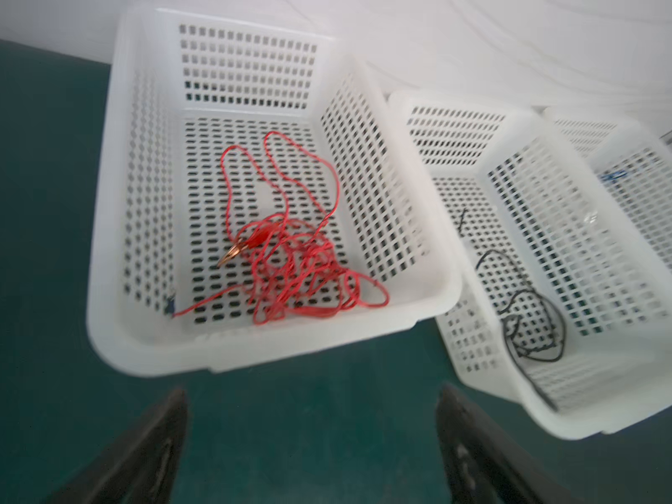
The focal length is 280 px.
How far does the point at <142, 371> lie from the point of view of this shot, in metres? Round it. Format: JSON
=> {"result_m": 0.14}
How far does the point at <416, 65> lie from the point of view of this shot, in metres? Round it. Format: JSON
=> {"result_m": 0.42}
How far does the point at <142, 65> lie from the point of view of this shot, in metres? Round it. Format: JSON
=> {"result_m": 0.26}
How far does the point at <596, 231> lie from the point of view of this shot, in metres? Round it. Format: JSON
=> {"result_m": 0.38}
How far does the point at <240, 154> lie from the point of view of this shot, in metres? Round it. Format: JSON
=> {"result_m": 0.35}
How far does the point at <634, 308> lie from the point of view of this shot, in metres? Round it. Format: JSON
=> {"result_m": 0.36}
